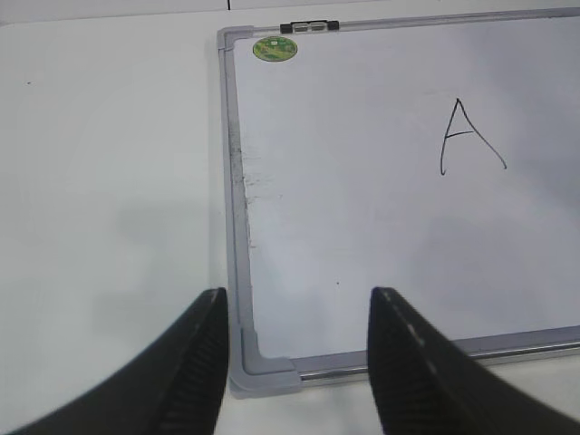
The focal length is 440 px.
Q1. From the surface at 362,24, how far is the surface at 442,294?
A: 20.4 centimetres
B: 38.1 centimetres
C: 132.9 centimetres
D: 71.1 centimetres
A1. B

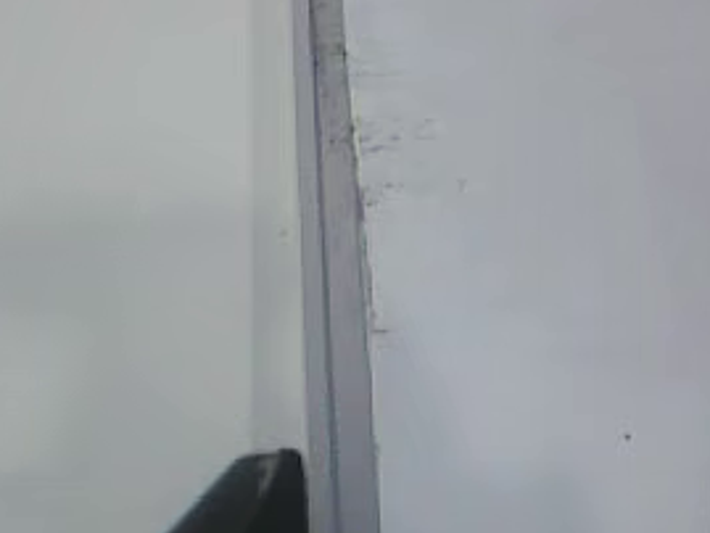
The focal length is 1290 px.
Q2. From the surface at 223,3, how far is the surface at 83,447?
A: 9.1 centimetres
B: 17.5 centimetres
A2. B

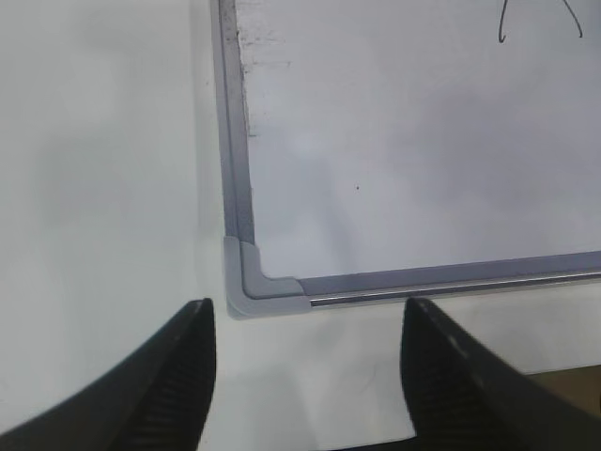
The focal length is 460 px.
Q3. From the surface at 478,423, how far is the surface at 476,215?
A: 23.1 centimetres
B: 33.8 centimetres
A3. A

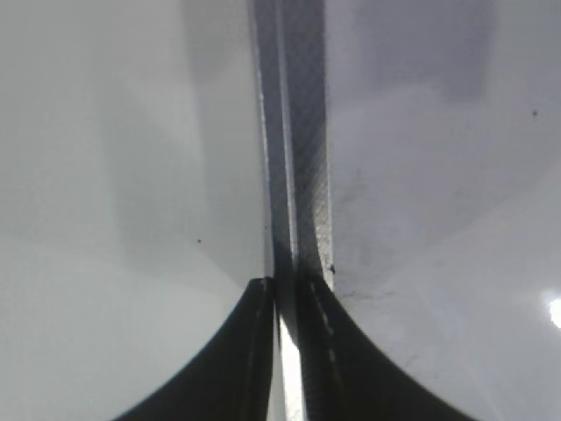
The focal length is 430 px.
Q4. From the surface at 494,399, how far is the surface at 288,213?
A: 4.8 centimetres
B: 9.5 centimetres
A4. B

